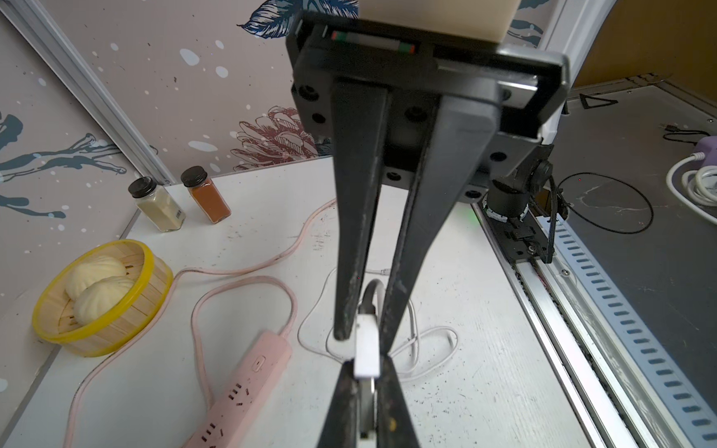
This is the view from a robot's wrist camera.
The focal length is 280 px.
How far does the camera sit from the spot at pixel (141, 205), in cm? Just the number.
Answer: 52.6
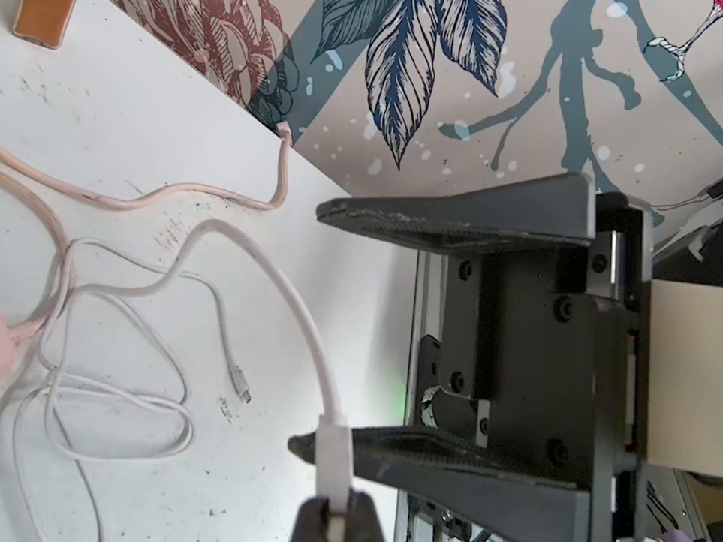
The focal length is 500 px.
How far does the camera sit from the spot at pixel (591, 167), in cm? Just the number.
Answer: 70.5
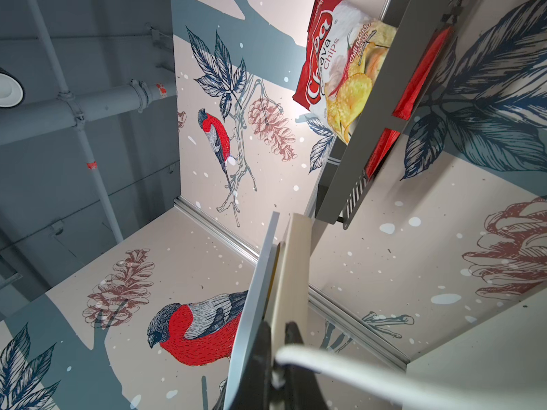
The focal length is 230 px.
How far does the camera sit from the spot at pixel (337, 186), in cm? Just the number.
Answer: 36.4
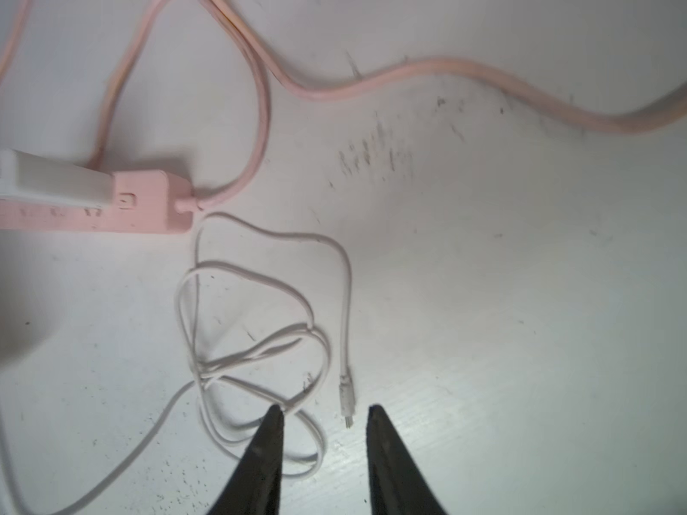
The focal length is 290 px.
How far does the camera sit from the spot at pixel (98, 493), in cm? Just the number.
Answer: 25.6
